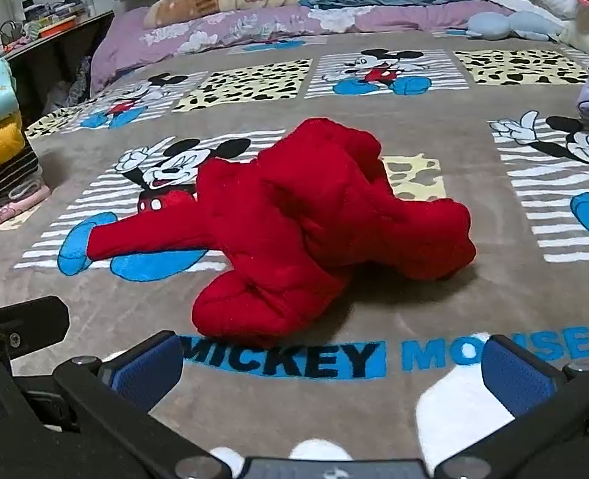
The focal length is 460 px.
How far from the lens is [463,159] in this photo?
0.531 meters

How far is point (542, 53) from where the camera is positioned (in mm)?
886

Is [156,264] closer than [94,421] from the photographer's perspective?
No

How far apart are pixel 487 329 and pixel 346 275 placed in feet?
0.381

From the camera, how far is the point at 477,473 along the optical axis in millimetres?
54

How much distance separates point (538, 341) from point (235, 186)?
9.88 inches

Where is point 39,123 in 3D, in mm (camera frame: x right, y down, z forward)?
(-717, -316, 1103)

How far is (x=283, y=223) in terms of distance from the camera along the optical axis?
0.302 m

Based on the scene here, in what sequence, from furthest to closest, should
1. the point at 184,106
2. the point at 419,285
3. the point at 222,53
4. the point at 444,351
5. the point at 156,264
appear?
the point at 222,53
the point at 184,106
the point at 156,264
the point at 419,285
the point at 444,351

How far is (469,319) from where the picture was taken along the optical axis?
1.089 feet

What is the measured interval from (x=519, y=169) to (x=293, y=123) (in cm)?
36.3

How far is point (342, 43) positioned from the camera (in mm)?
1177

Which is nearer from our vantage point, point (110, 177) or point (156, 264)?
point (156, 264)

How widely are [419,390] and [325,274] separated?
0.105m

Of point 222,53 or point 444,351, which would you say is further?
point 222,53

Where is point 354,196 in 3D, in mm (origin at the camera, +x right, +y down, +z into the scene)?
(38, -27, 286)

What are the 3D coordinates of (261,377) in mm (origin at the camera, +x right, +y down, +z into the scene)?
(-26, 101, 326)

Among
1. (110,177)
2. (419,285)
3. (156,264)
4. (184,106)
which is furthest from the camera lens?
(184,106)

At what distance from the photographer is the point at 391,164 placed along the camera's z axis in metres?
0.552

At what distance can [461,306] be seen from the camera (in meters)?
0.344

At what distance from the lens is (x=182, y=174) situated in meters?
0.626

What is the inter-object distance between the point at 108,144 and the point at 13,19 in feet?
6.029

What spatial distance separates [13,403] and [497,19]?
1.282 metres
